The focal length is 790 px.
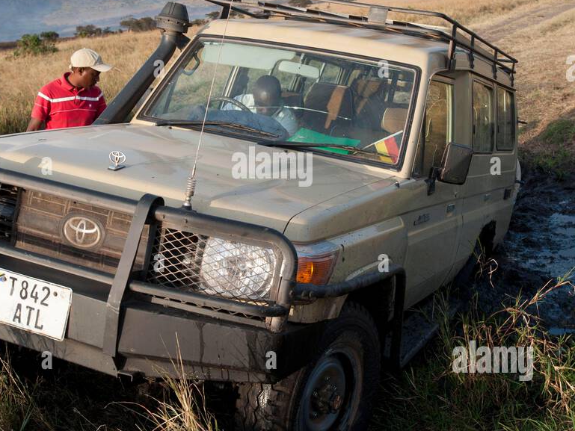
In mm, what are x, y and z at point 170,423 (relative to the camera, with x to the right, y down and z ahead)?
(-466, 833, 3153)

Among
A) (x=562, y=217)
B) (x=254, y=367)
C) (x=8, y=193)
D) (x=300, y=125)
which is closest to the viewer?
(x=254, y=367)

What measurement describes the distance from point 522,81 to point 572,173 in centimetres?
511

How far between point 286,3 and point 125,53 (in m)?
19.0

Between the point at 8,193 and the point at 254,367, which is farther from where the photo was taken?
the point at 8,193

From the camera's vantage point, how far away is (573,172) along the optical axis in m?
9.99

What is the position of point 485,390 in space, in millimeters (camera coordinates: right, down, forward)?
(1052, 928, 4222)

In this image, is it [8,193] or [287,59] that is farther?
[287,59]

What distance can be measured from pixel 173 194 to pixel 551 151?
860 centimetres

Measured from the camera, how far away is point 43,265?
3249 mm

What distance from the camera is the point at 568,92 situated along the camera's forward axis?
1322 cm

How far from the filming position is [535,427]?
3954 millimetres

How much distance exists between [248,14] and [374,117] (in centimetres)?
171

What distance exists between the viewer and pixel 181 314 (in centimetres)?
302

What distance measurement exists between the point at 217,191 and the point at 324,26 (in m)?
1.99

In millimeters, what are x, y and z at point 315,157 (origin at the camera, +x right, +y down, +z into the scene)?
(151, -312, 4206)

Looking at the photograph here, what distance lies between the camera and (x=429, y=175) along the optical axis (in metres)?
4.44

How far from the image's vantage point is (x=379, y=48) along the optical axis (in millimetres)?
4558

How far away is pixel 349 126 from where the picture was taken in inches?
172

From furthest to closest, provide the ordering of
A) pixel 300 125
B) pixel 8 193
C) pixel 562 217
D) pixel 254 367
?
pixel 562 217
pixel 300 125
pixel 8 193
pixel 254 367

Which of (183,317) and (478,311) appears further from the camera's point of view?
(478,311)

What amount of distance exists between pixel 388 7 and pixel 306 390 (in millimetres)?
2589

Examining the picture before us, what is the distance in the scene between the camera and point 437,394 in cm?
434
